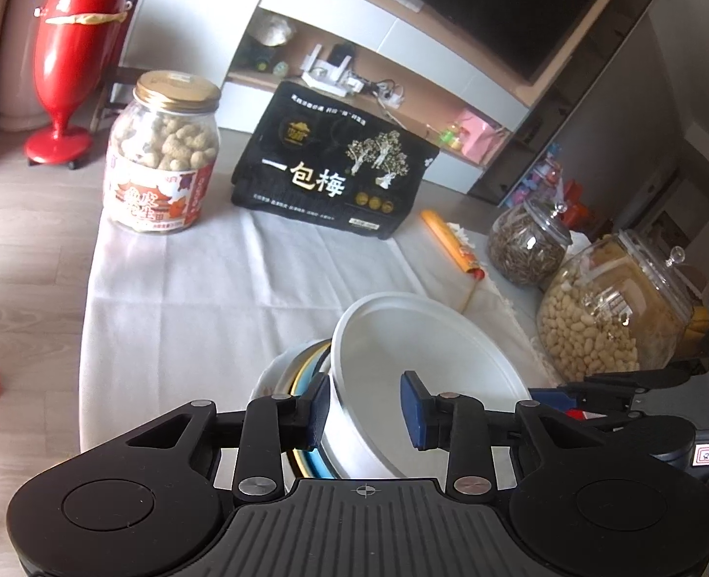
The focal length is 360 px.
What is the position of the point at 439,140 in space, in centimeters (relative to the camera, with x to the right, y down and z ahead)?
(50.6, -88.7, 202.5)

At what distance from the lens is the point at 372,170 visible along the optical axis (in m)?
0.460

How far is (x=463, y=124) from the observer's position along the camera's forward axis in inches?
80.75

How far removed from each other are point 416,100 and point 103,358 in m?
2.184

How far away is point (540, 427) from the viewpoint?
7.7 centimetres

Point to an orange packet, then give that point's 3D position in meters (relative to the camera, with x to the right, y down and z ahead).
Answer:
(449, 243), at (0.169, -0.081, 0.632)

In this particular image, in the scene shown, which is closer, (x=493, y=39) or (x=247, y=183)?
(x=247, y=183)

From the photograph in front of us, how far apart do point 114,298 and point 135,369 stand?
0.233 feet

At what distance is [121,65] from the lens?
992mm

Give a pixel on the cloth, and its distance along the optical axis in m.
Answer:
(193, 287), 0.318 m

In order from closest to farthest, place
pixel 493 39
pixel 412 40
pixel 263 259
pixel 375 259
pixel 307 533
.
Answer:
pixel 307 533, pixel 263 259, pixel 375 259, pixel 412 40, pixel 493 39

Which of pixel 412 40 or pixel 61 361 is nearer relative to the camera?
pixel 61 361

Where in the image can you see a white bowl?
(427,350)

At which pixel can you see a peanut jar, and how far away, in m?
[161, 165], 0.288 m

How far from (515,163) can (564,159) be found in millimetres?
794

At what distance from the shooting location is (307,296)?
0.386 meters

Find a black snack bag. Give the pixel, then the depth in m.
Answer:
[334, 174], 0.444 m

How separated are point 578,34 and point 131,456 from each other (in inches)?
104.56

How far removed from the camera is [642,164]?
3276 millimetres

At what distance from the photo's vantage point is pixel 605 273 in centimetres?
48.6

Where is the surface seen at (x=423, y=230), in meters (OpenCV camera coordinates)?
(0.123, -0.104, 0.641)

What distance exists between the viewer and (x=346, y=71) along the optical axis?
1.699 meters
